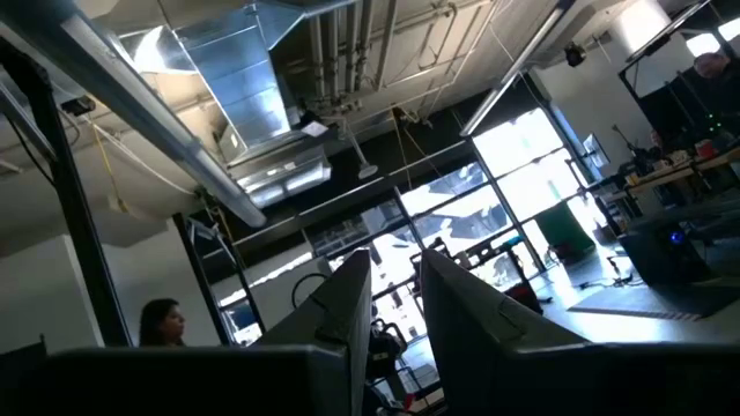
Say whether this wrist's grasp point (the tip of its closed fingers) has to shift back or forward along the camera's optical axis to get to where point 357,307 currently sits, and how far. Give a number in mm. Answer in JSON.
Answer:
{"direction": "back", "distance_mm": 37}

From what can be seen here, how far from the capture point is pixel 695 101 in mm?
2932

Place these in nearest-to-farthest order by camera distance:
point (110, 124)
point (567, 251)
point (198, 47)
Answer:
point (198, 47), point (110, 124), point (567, 251)

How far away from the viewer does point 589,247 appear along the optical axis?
383.3 cm

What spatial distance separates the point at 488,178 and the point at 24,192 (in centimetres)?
432.1

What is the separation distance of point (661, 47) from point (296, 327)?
4.520 m

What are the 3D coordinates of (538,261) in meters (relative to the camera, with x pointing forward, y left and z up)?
(4.206, -1.903, -0.587)

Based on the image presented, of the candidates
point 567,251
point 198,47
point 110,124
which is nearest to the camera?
point 198,47

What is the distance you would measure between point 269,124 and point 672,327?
9.415 feet

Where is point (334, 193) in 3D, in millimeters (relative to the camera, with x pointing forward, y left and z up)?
(4432, 395, 185)

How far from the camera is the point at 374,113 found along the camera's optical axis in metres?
3.978

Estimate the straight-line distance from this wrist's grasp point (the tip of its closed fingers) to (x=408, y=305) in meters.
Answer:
3.994

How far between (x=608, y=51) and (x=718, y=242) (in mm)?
2345

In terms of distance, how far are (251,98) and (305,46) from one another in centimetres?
74.0

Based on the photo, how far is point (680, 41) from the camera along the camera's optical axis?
10.517ft

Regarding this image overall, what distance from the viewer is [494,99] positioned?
4.568m

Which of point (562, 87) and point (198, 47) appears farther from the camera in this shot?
point (562, 87)

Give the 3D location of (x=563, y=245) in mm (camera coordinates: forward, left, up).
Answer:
(3878, -2021, -375)

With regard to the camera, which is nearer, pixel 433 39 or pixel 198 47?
pixel 198 47

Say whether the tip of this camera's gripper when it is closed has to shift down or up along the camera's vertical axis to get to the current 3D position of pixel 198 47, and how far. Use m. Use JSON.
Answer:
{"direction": "up", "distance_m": 0.834}

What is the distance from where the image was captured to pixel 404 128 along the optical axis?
4.694m

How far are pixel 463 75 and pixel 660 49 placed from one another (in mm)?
1782

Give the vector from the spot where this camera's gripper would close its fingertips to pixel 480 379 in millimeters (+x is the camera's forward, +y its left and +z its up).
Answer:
(-44, -9, -11)

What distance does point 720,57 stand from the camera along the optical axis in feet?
9.130

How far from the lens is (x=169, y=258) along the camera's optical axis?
3525mm

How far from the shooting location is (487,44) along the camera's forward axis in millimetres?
3811

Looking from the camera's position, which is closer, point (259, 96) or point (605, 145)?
point (259, 96)
